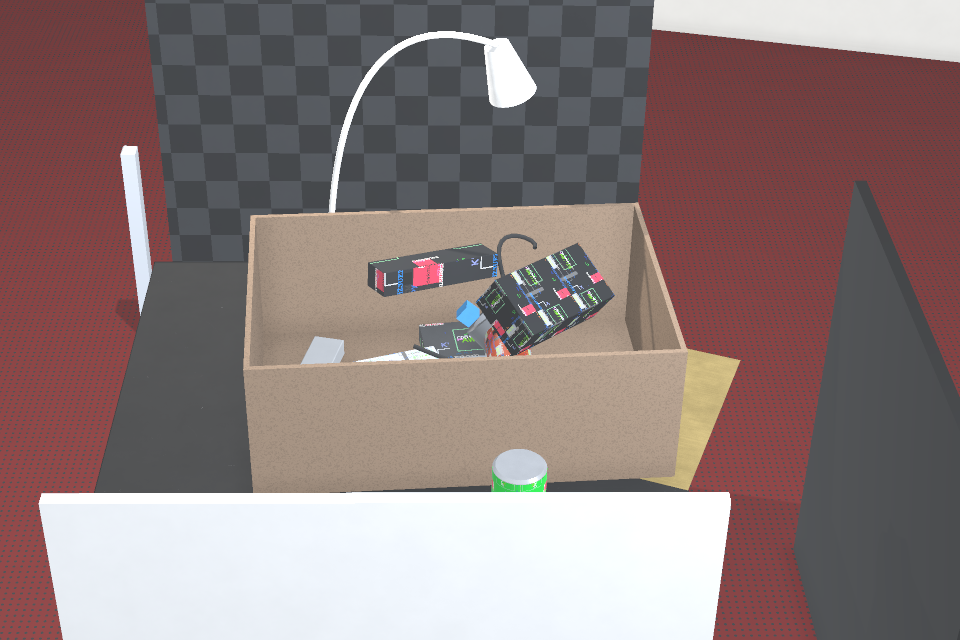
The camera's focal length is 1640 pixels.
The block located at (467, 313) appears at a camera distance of 2.54 m.
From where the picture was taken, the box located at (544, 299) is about 2.34 m away.
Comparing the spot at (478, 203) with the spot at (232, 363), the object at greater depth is the spot at (478, 203).
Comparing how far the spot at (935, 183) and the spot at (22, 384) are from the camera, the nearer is the spot at (22, 384).
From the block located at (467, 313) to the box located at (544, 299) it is 0.23 m.
